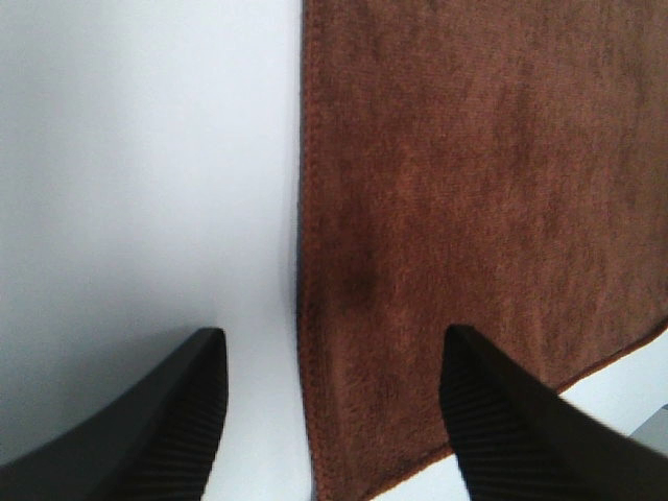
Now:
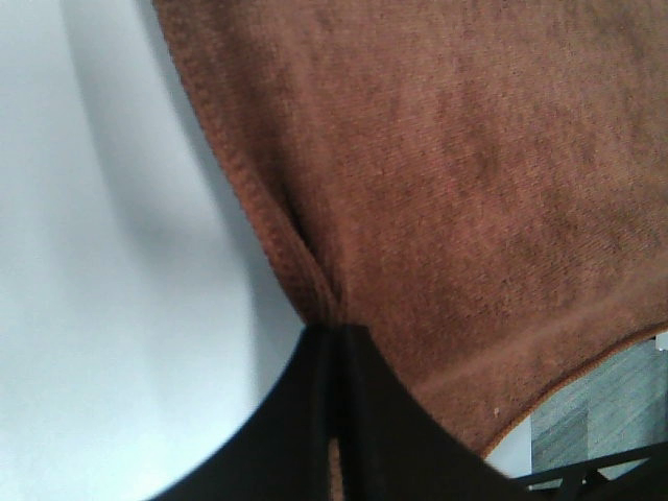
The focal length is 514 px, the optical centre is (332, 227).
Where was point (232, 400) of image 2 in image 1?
out of view
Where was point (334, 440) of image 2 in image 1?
on the gripper
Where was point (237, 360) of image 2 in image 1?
out of view
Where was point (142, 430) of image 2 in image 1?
out of view
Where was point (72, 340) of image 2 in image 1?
out of view
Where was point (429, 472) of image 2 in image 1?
on the gripper
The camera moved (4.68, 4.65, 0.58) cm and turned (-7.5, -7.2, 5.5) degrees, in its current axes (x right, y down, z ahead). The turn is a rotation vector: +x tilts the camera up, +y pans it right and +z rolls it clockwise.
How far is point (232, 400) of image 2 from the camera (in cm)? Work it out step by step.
Same point in image 1: out of view, so can't triangulate
Depth by eye ~ 15.8 cm
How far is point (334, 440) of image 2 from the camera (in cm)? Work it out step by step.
Same point in image 1: it moves with the camera, so can't triangulate
Depth by eye ~ 11.0 cm
